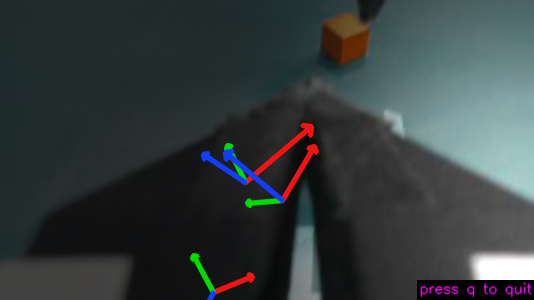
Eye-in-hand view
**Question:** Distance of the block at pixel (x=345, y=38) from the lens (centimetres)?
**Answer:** about 53.7 cm

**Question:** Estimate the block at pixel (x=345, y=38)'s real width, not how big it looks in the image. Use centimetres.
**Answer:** about 3.2 cm

